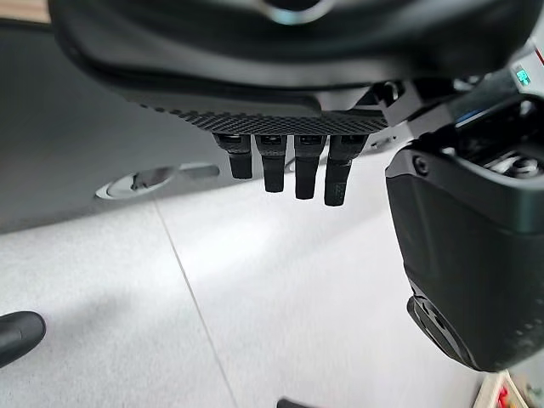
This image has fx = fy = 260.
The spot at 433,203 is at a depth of 0.06 m.
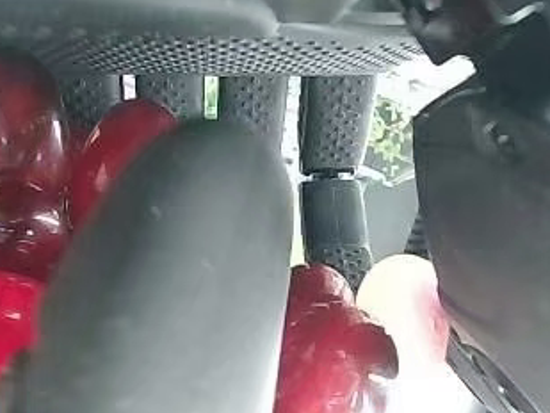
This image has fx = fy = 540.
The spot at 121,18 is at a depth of 0.06 m.
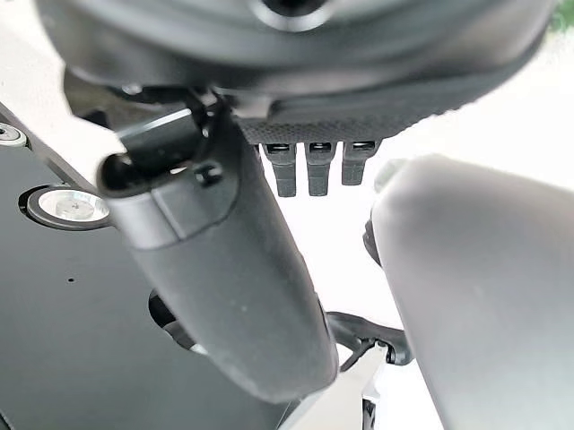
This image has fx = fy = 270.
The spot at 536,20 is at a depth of 0.04 m.
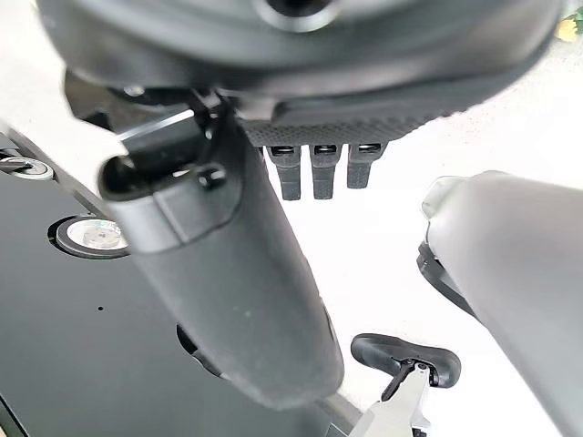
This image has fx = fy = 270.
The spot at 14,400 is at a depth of 0.35 m.
